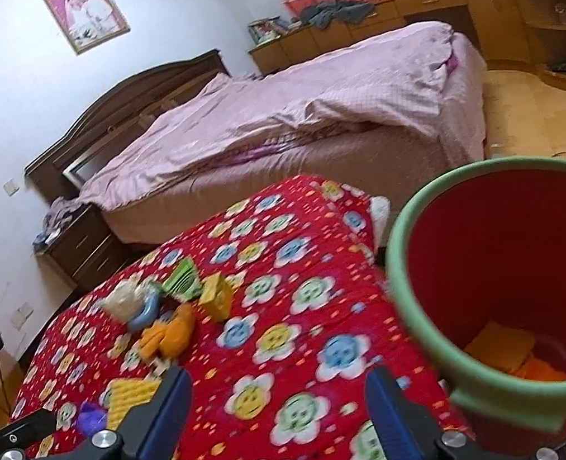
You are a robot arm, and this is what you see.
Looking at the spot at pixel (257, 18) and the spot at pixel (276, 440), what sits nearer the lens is the spot at pixel (276, 440).
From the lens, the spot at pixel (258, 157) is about 42.4 in away.
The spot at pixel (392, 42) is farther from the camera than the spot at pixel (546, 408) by 55.0 in.
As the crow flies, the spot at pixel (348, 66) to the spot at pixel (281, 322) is 58.4 in.
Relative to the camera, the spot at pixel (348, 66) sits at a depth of 57.2 in.
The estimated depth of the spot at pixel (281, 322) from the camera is 10.8 in.
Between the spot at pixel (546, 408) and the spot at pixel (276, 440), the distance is 6.6 in.
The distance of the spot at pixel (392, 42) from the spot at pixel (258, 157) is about 42.6 in.
